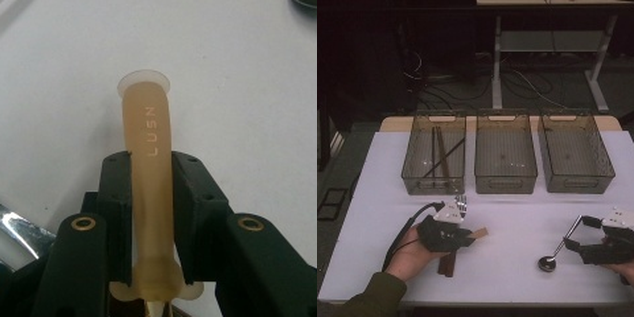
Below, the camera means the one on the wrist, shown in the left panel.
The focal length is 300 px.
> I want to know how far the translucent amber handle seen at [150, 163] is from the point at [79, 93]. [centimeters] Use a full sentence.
The translucent amber handle seen at [150, 163] and the point at [79, 93] sit about 7.9 centimeters from each other.
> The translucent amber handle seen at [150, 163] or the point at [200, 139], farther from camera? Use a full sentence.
Given the translucent amber handle seen at [150, 163] and the point at [200, 139], the farther one from the lens is the point at [200, 139].
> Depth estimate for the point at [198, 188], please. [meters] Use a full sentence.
Seen from the camera, the point at [198, 188] lies at a depth of 0.078 meters.
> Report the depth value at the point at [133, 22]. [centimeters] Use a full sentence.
The camera sees the point at [133, 22] at a depth of 17.2 centimeters.
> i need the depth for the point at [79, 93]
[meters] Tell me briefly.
The depth of the point at [79, 93] is 0.145 meters.
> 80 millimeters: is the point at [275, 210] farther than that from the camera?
yes
